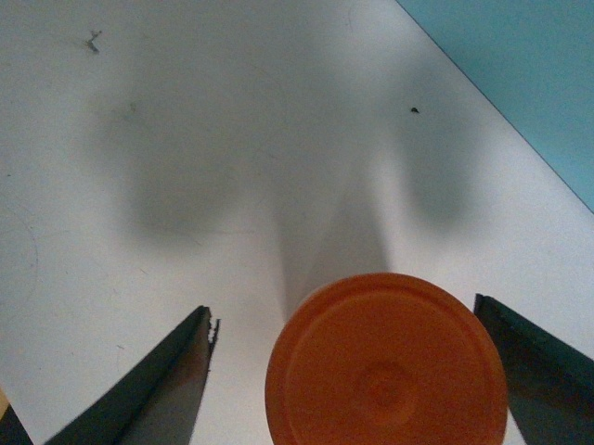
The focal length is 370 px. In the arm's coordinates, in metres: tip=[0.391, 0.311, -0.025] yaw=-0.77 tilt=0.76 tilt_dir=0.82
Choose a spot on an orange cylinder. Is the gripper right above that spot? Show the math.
Orange cylinder: pixel (385, 372)
Going straight down, the gripper lands at: (326, 309)
Offset right in the image ≈ 0.010 m
Offset up in the image ≈ -0.011 m
Image right, in the arm's axes = (cos(yaw), sin(yaw)) = (cos(-0.77), sin(-0.77)) = (0.718, -0.696)
Image up, in the arm's axes = (-sin(yaw), cos(yaw)) = (0.696, 0.718)
Move = offset right · image right + offset up · image up = 0.010 · (0.718, -0.696) + (-0.011) · (0.696, 0.718) = (0.000, -0.015) m
New position = tip + move = (0.391, 0.311) + (0.000, -0.015) = (0.391, 0.296) m
Length of the move = √(0.000² + (-0.015)²) = 0.015 m
Lined up (within 0.02 m)? 0.015 < 0.02, so yes
